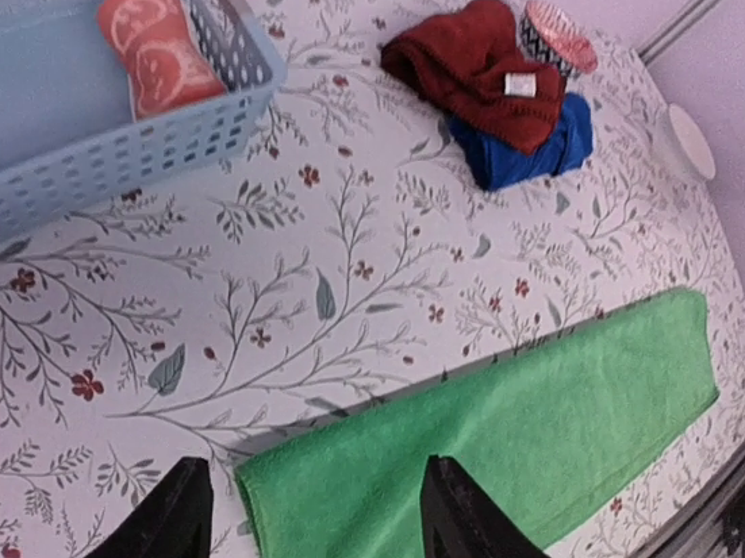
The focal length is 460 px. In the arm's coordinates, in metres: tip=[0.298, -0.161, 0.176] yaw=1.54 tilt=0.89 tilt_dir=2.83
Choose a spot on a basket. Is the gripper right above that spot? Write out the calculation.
Basket: at (12, 130)
Going straight down, the gripper lands at: (219, 447)
Offset right in the picture ≈ -0.167 m
Offset up in the picture ≈ 0.192 m
Picture right, in the arm's axes = (cos(yaw), sin(yaw)) = (cos(1.54), sin(1.54)) = (0.031, 1.000)
Picture up, in the arm's axes = (-sin(yaw), cos(yaw)) = (-1.000, 0.031)
Move = offset right × picture right + offset up × picture up = -0.167 × (0.031, 1.000) + 0.192 × (-1.000, 0.031) = (-0.197, -0.161) m
New position = tip + move = (0.298, -0.161) + (-0.197, -0.161) = (0.101, -0.322) m
Distance to move = √((-0.197)² + (-0.161)²) = 0.254 m
Lined up (within 0.02 m)? 0.254 ≥ 0.02, so no
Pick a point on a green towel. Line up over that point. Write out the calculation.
Green towel: at (559, 424)
Going straight down, the gripper lands at: (219, 447)
Offset right in the picture ≈ 0.257 m
Offset up in the picture ≈ 0.003 m
Picture right, in the arm's axes = (cos(yaw), sin(yaw)) = (cos(1.54), sin(1.54)) = (0.031, 1.000)
Picture up, in the arm's axes = (-sin(yaw), cos(yaw)) = (-1.000, 0.031)
Move = offset right × picture right + offset up × picture up = 0.257 × (0.031, 1.000) + 0.003 × (-1.000, 0.031) = (0.005, 0.257) m
New position = tip + move = (0.298, -0.161) + (0.005, 0.257) = (0.303, 0.096) m
Distance to move = √(0.005² + 0.257²) = 0.257 m
Lined up already (within 0.02 m)? 0.257 ≥ 0.02, so no
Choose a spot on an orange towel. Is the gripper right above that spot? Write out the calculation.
Orange towel: at (141, 16)
Going straight down, the gripper lands at: (219, 447)
Offset right in the picture ≈ -0.085 m
Offset up in the picture ≈ 0.256 m
Picture right, in the arm's axes = (cos(yaw), sin(yaw)) = (cos(1.54), sin(1.54)) = (0.031, 1.000)
Picture up, in the arm's axes = (-sin(yaw), cos(yaw)) = (-1.000, 0.031)
Move = offset right × picture right + offset up × picture up = -0.085 × (0.031, 1.000) + 0.256 × (-1.000, 0.031) = (-0.259, -0.077) m
New position = tip + move = (0.298, -0.161) + (-0.259, -0.077) = (0.039, -0.238) m
Distance to move = √((-0.259)² + (-0.077)²) = 0.270 m
Lined up (within 0.02 m)? 0.270 ≥ 0.02, so no
